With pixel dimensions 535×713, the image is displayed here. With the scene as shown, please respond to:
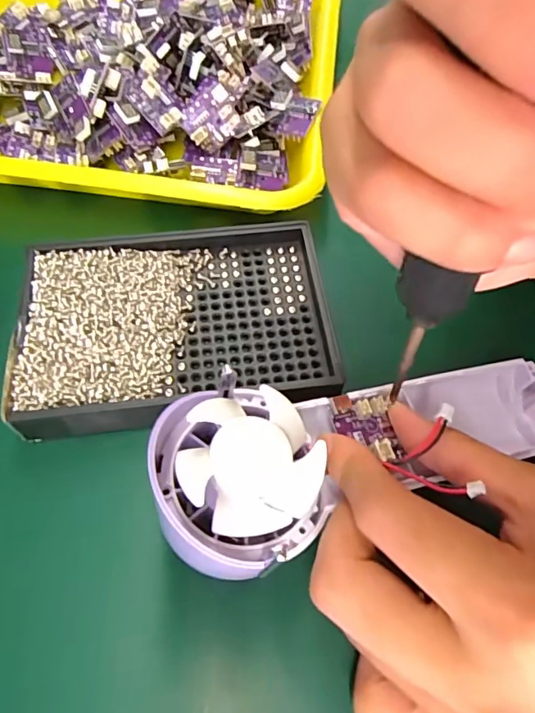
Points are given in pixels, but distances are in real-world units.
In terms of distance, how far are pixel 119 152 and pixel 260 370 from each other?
157 mm

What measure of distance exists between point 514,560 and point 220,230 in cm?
18.2

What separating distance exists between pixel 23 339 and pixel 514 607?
0.20 meters

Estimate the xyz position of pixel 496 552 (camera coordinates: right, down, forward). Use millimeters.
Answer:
(59, 51, 128)

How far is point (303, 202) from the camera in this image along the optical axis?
247 mm

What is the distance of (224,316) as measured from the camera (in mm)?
228

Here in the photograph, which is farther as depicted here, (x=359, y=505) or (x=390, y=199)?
(x=359, y=505)

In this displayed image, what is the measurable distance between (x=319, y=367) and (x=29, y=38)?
28.4 centimetres

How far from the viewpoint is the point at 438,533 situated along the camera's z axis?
0.13 m

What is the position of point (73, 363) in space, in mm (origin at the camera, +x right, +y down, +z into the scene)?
(-81, 3, 204)

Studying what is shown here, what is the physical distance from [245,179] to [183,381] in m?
0.12

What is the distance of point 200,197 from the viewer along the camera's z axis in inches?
9.63

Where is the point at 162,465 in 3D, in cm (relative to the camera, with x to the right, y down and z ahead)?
(-3.7, 3.8, 17.3)

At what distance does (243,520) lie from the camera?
151 mm

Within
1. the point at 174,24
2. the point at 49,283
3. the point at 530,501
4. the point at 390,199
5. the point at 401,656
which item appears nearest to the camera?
the point at 390,199

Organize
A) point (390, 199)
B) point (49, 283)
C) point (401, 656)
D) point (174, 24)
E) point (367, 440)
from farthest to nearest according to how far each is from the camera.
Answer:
point (174, 24) > point (49, 283) > point (367, 440) > point (401, 656) > point (390, 199)

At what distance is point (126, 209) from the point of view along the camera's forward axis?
26.1cm

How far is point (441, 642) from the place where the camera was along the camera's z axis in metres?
0.12

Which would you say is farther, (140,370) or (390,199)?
(140,370)

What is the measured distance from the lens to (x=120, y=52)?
0.29 metres

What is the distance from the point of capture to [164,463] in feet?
0.57

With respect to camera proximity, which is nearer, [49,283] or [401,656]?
[401,656]

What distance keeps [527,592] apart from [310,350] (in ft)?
0.42
